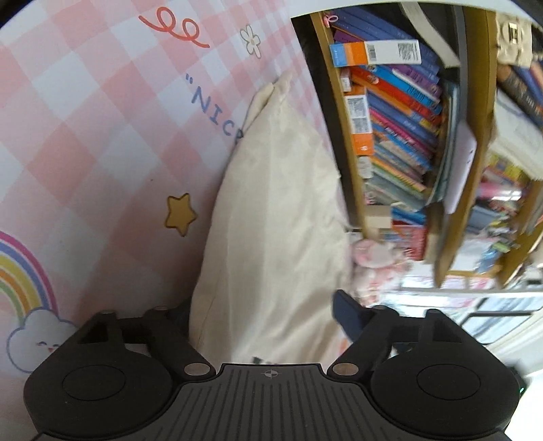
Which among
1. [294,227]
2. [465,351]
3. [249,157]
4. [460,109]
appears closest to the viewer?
[465,351]

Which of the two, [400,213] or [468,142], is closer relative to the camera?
[468,142]

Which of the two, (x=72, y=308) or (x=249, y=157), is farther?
(x=249, y=157)

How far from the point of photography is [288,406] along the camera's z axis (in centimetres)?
4.6

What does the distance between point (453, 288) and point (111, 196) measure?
103.3 cm

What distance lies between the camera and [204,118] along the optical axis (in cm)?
15.3

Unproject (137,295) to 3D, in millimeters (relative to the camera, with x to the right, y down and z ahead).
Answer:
(-69, 32, 115)

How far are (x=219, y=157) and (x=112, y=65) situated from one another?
0.100 meters

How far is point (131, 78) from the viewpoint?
98 mm

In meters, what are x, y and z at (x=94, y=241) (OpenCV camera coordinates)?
(-0.080, 0.003, 0.093)

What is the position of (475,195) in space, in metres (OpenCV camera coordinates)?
(0.462, -0.086, 0.435)

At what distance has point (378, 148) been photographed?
52.5 centimetres

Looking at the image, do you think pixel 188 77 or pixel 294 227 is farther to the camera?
pixel 294 227

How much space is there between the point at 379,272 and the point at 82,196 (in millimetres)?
728

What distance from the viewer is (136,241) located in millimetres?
115

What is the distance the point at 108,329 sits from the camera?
76 mm

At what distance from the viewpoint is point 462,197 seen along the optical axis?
1.612ft

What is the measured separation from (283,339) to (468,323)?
7.613 ft

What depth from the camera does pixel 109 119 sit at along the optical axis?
0.306ft

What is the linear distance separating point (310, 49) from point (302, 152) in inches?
9.70

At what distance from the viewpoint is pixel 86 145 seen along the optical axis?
8.5cm

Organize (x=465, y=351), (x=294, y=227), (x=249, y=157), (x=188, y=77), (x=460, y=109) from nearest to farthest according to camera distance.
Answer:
(x=465, y=351)
(x=188, y=77)
(x=249, y=157)
(x=294, y=227)
(x=460, y=109)

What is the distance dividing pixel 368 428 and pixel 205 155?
164 mm
